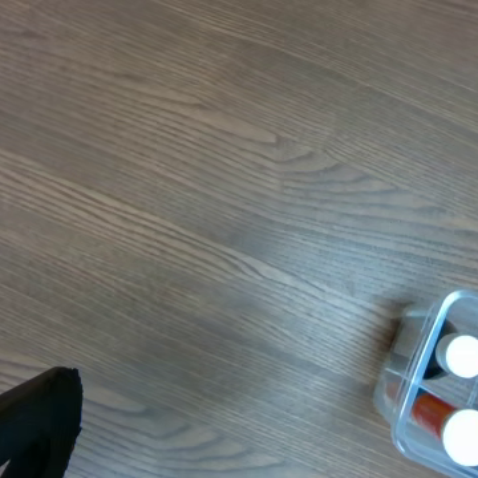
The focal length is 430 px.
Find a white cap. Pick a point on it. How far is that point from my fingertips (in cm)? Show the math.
Where the fingertips would meet: pixel (281, 392), depth ≈ 9.5 cm
White cap: pixel (462, 356), depth ≈ 30.4 cm
Ahead = object depth − fingertip depth = 30.4 − 9.5 = 20.9 cm
Right of the fingertips ≈ 12.6 cm
Down from the fingertips ≈ 4.9 cm
Total distance = √(ahead² + right² + down²) = √(20.9² + 12.6² + 4.9²) = 24.9 cm
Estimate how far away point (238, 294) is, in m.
0.410
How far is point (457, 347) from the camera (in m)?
0.305
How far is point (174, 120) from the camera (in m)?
0.426
